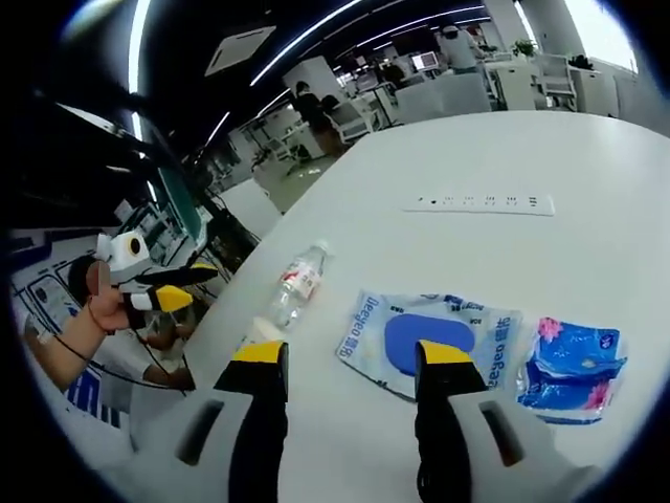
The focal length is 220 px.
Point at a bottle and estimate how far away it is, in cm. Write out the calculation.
Location: (298, 278)
Endpoints: (281, 275), (312, 294)
Size in pixels = √((312 − 281)² + (294 − 275)²) = 36 px
Actual size ≈ 6.3 cm
Distance from the camera = focal length × actual size / size in pixels = 220 × 6.3 / 36 = 38.5 cm
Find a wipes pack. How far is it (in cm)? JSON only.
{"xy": [428, 334], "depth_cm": 22.5}
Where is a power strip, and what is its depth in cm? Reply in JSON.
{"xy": [481, 201], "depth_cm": 34.2}
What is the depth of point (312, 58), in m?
3.808
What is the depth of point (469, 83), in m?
0.658
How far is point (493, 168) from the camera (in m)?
0.384
